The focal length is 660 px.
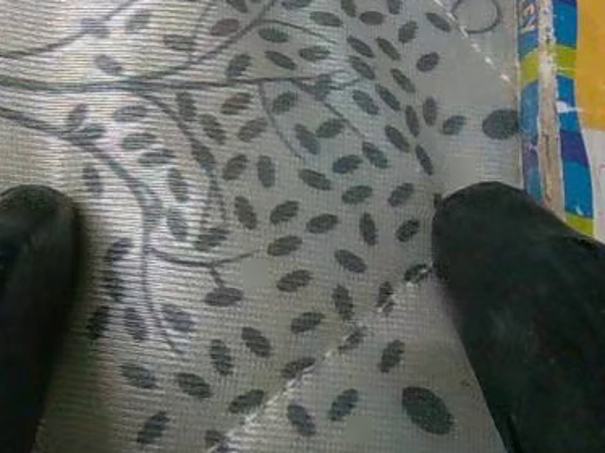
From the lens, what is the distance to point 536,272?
0.075 meters

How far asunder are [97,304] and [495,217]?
56mm

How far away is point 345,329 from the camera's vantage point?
0.101m

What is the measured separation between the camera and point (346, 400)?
0.097 meters

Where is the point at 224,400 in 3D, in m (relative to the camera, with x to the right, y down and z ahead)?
(-0.011, 0.024, 0.093)

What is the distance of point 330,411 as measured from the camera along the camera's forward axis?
0.096 m

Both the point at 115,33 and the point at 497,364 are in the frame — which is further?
the point at 115,33

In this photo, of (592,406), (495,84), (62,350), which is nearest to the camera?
(592,406)

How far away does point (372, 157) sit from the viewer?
4.24 inches

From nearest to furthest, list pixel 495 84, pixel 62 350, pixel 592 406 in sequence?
pixel 592 406 → pixel 62 350 → pixel 495 84

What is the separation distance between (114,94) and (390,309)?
0.055 m

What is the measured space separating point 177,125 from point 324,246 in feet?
0.097

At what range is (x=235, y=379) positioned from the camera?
0.094 metres

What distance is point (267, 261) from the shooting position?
0.326 feet

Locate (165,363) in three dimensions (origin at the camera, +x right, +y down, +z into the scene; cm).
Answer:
(-1.9, 1.9, 9.2)

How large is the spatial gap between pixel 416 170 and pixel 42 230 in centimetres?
6.0

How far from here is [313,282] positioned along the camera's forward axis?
0.101 metres

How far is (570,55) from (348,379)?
67mm

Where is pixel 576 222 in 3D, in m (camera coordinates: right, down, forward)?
(0.042, -0.001, 0.108)

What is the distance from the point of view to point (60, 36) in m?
0.102

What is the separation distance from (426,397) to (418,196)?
0.101 feet

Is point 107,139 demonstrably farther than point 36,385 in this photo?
Yes
